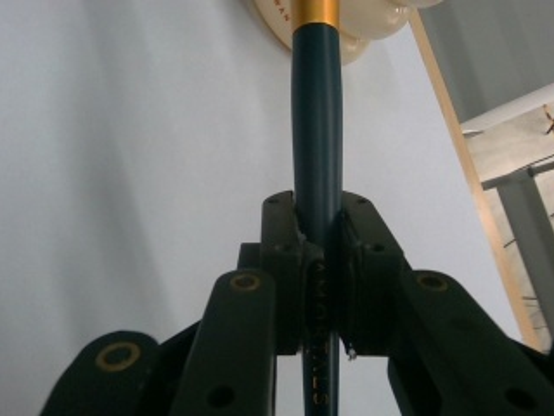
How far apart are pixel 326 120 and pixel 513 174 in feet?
5.901

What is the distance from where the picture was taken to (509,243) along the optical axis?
2.184 metres

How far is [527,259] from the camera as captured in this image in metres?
1.652

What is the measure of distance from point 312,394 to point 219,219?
101mm

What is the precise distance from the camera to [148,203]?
0.500 ft

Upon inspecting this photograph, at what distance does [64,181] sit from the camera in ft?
0.443

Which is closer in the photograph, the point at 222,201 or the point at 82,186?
the point at 82,186

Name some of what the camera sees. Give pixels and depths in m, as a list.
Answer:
- dark teal handle (315, 122): 0.079 m

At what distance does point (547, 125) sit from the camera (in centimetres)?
365.0

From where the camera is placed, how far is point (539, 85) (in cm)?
133.7

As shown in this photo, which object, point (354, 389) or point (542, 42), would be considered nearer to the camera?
point (354, 389)

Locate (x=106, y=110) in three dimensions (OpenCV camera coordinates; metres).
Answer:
(-0.069, -0.040, 0.152)

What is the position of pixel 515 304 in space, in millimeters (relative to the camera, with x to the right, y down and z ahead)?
(270, 109, 422)

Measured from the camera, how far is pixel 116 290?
13.6cm

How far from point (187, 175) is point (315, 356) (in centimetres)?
10.8

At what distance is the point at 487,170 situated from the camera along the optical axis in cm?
234.7

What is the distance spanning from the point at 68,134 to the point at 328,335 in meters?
0.119
